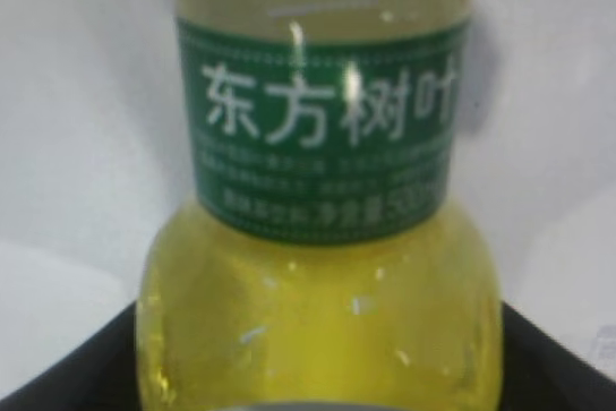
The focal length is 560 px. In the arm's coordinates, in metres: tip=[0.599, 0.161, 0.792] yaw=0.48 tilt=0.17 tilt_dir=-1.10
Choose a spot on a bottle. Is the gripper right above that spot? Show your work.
Bottle: at (332, 16)
Going straight down, the gripper lands at: (316, 261)
Offset right in the picture: about 0.002 m
Offset up in the picture: about 0.062 m
Picture right, in the arm's axes = (cos(yaw), sin(yaw)) = (cos(0.48), sin(0.48)) = (0.887, 0.462)
Picture up, in the arm's axes = (-sin(yaw), cos(yaw)) = (-0.462, 0.887)
Move = offset right * picture right + offset up * picture up = 0.002 * (0.887, 0.462) + 0.062 * (-0.462, 0.887) = (-0.027, 0.056) m
Goal = tip + move = (0.599, 0.161) + (-0.027, 0.056) = (0.572, 0.217) m
Length of the move = sqrt((-0.027)^2 + 0.056^2) = 0.062 m
Lined up (within 0.02 m)? 0.062 >= 0.02, so no
